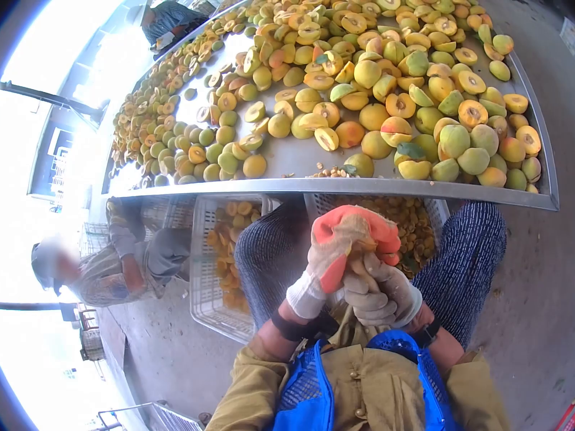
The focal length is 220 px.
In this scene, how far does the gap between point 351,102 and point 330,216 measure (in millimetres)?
267

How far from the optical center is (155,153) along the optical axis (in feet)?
2.53

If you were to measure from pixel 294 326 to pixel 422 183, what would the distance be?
0.989ft

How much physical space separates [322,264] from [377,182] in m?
0.17

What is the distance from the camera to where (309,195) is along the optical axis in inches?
23.59

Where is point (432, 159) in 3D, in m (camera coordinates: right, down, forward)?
(0.250, -0.101, 0.316)

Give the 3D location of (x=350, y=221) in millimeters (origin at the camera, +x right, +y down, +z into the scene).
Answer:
(70, 7, 238)

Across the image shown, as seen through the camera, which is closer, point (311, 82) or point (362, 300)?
point (362, 300)

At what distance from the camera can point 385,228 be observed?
0.778ft

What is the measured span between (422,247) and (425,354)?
50.3 centimetres

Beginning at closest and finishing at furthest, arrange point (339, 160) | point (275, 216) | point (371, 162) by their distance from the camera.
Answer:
point (371, 162) → point (339, 160) → point (275, 216)

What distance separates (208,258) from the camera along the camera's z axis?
0.88 m

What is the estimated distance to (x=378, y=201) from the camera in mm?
708

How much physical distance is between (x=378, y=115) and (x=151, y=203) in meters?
1.30

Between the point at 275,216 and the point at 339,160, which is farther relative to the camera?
the point at 275,216

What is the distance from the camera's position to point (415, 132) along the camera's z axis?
0.36m

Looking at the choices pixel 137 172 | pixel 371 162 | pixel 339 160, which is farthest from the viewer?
pixel 137 172

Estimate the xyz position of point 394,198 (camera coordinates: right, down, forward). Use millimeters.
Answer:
(365, -61, 696)

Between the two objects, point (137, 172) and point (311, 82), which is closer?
point (311, 82)

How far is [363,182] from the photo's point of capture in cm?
34.7

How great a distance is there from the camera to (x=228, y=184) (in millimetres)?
537

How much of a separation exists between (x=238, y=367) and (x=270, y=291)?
0.17 meters

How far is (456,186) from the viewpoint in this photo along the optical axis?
268 millimetres
